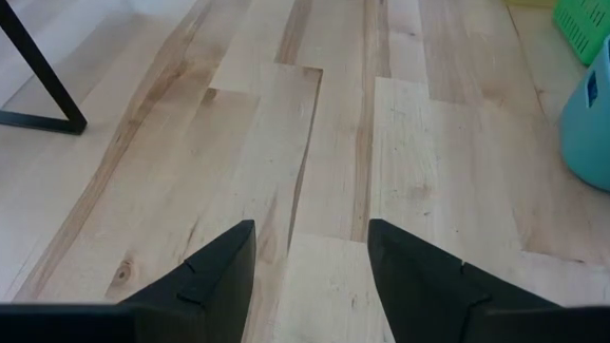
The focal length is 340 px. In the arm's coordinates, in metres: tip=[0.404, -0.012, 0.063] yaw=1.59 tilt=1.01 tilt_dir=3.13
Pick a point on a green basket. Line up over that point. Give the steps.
Green basket: at (587, 8)
Spot straight below the gripper: (299, 306)
Gap right in the image ≈ 0.255 m
Gap up in the image ≈ 0.239 m
Image right, in the arm's axes = (cos(yaw), sin(yaw)) = (cos(1.59), sin(1.59)) = (-0.019, 1.000)
Image up, in the arm's axes = (-sin(yaw), cos(yaw)) = (-1.000, -0.019)
Move = gap right × image right + gap up × image up = 0.255 × (-0.019, 1.000) + 0.239 × (-1.000, -0.019) = (-0.244, 0.250) m
Target = tip + move = (0.404, -0.012) + (-0.244, 0.250) = (0.160, 0.238) m
Length of the move = √((-0.244)² + 0.250²) = 0.349 m
Lined up before the move (within 0.02 m)? 0.349 ≥ 0.02, so no
